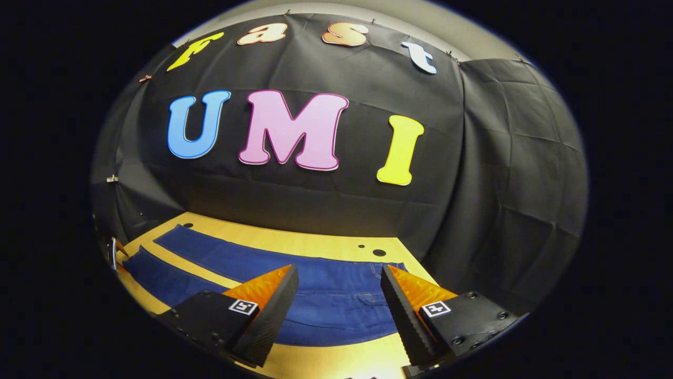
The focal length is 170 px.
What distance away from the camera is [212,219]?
0.626m

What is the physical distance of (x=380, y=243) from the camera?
703 mm

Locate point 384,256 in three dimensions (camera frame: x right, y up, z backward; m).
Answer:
(0.182, -0.278, -0.600)

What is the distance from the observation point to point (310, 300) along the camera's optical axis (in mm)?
322

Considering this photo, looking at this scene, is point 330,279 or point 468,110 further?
point 468,110

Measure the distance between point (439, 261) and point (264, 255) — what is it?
2.939 feet

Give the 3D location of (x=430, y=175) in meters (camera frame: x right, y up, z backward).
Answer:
(0.421, 0.096, -0.680)

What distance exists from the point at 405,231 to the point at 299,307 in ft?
2.137

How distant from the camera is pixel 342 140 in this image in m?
0.562

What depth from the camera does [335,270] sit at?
0.472 m

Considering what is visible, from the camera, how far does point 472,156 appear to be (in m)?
0.640

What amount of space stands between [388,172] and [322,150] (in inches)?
10.71

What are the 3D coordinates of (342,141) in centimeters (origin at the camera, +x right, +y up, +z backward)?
(1.8, 20.7, -56.3)

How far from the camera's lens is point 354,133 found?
558 mm

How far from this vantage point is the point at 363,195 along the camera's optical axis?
2.158 ft

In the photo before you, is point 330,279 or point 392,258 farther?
point 392,258

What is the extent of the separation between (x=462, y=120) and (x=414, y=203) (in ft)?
1.849

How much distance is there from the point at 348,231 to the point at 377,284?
0.331 metres

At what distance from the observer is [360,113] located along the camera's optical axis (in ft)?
1.750

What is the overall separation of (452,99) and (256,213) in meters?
1.090
